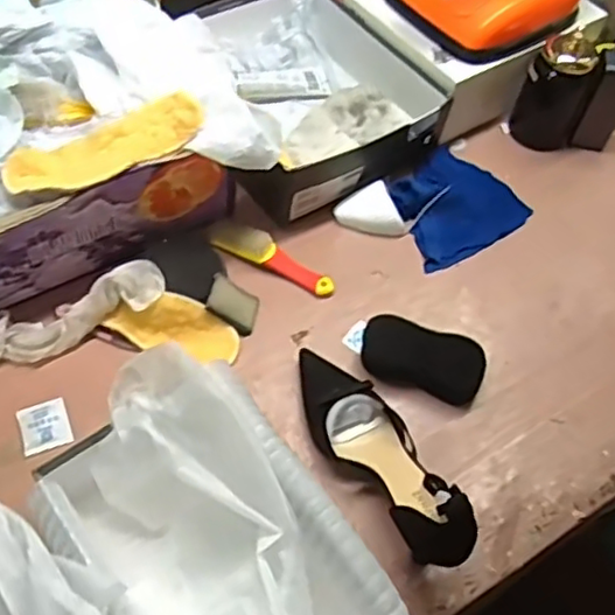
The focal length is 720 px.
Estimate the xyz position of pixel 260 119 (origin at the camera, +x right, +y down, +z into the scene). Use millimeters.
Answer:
(-49, -196, 741)

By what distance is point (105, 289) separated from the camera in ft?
2.406

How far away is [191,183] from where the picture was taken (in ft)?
2.553

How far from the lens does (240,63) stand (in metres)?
0.958

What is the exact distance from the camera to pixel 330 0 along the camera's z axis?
0.998 metres

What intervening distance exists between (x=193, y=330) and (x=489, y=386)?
0.315 m

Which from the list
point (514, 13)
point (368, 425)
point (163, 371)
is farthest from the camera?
point (514, 13)

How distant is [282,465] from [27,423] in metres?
0.270

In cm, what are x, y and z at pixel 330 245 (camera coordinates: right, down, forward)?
(2.7, -7.3, 84.5)

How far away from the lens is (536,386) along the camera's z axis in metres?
0.765

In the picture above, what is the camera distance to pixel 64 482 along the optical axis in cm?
61.0

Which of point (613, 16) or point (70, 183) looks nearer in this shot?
point (70, 183)

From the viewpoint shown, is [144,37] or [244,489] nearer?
[244,489]

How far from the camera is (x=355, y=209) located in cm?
86.1

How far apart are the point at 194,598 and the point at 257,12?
72.5 cm

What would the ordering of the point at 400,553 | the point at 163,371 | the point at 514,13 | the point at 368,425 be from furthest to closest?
the point at 514,13 → the point at 368,425 → the point at 400,553 → the point at 163,371

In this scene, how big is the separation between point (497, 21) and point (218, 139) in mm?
430

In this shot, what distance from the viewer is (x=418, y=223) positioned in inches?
34.21

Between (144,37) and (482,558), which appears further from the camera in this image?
(144,37)

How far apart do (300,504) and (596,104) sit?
0.656 meters

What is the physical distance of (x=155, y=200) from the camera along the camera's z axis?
0.757 meters

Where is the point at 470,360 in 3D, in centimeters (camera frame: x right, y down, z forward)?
(16.7, 5.3, 74.5)

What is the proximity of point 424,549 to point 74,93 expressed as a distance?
1.859 ft
